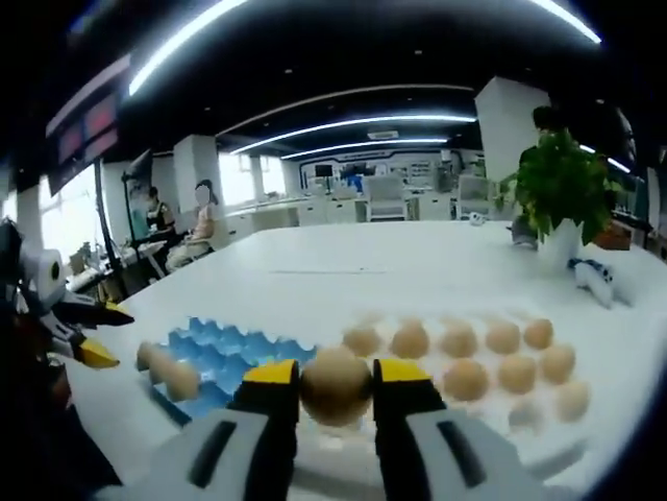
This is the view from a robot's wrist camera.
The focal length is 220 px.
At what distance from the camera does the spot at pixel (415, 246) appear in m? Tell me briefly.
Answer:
The camera is 0.62 metres from the spot at pixel (415, 246).
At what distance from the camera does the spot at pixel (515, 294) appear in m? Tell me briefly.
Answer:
The camera is 0.29 metres from the spot at pixel (515, 294).
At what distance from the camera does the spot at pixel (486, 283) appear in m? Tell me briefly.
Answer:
The camera is 0.35 metres from the spot at pixel (486, 283).
